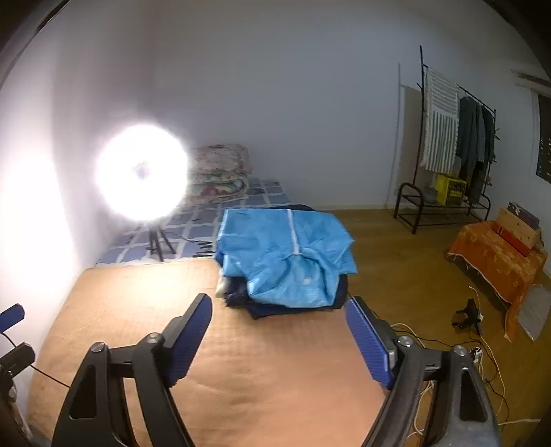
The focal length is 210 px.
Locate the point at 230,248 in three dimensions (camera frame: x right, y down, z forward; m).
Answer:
(-0.110, 0.031, 0.532)

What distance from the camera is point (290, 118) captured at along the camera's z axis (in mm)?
1491

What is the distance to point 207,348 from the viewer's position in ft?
1.35

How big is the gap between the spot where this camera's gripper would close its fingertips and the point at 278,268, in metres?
0.37

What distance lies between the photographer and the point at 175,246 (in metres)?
0.81

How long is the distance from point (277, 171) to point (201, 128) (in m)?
0.71

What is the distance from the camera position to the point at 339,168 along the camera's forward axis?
5.762 ft

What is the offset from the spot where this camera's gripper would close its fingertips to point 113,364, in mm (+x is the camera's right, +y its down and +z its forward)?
(-73, 21, -67)

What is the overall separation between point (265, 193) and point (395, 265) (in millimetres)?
978

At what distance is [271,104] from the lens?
141.5 centimetres

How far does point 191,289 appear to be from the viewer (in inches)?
22.77

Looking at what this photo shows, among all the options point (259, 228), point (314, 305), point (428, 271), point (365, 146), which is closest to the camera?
point (314, 305)

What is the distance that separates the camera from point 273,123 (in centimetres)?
149.6

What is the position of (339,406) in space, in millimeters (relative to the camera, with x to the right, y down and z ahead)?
(125, 326, 298)

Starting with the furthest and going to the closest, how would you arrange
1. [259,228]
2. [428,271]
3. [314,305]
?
1. [428,271]
2. [259,228]
3. [314,305]

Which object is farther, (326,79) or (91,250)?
(326,79)

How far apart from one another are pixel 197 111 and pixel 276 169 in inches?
31.56

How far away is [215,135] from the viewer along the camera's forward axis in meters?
1.47

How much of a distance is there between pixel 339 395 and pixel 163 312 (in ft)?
1.55

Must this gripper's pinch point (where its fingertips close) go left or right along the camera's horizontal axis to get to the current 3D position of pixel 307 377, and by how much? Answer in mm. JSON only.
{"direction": "right", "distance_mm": 67}

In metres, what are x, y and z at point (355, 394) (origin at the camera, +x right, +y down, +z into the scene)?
(0.163, 0.318, 0.319)

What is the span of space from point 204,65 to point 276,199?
1.21 m

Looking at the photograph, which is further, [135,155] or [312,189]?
[312,189]

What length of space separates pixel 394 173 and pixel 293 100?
1218 mm

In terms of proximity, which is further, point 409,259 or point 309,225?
point 409,259

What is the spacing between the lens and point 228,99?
1347 mm

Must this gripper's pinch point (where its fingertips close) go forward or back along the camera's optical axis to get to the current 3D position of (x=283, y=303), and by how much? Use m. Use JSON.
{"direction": "forward", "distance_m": 0.306}
